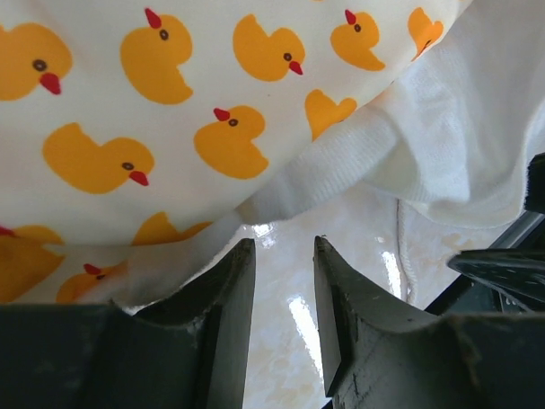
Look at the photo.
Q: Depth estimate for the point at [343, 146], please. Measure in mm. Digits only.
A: 89
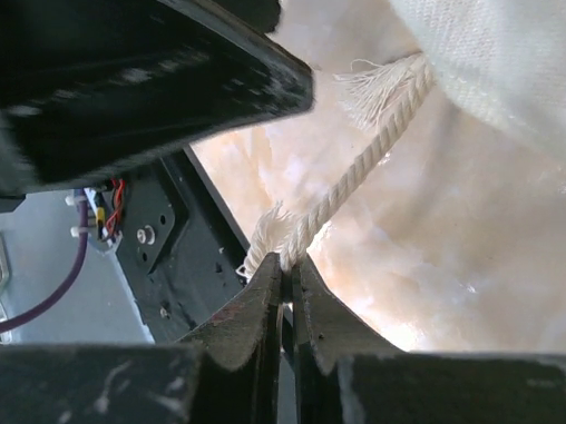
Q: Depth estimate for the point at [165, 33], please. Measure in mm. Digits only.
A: 107
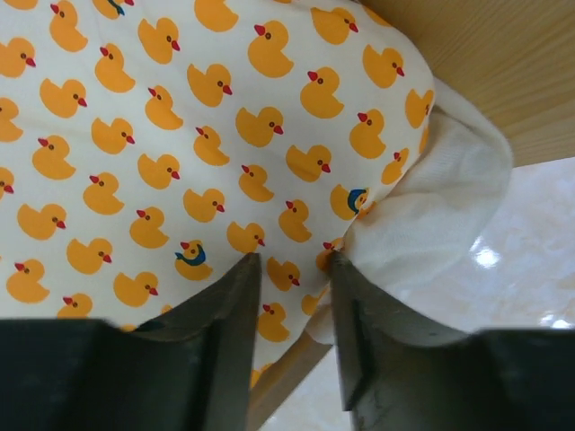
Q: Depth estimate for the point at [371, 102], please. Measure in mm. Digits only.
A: 119
